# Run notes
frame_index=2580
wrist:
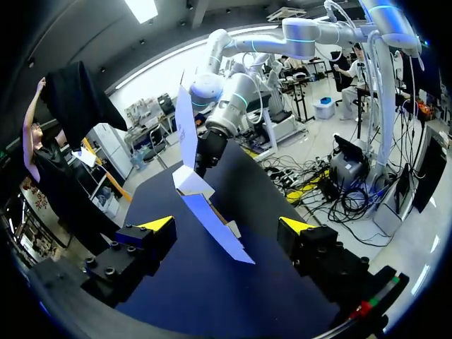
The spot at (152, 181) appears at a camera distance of 0.80 metres.
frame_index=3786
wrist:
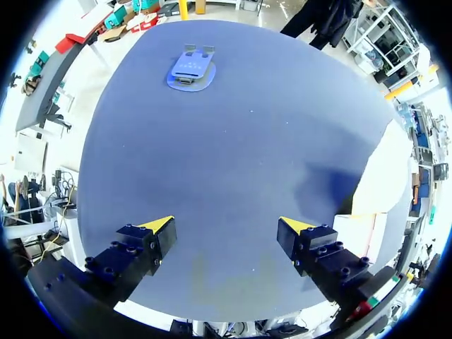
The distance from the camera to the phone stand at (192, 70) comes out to 0.21 metres.
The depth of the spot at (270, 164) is 0.22 metres.
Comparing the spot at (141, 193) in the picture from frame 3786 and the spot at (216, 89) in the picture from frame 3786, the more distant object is the spot at (216, 89) in the picture from frame 3786.
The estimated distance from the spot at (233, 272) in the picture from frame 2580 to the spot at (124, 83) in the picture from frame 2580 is 5.37 metres.
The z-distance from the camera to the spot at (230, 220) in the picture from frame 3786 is 0.20 metres.
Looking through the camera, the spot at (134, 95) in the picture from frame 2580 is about 3.79 metres away.
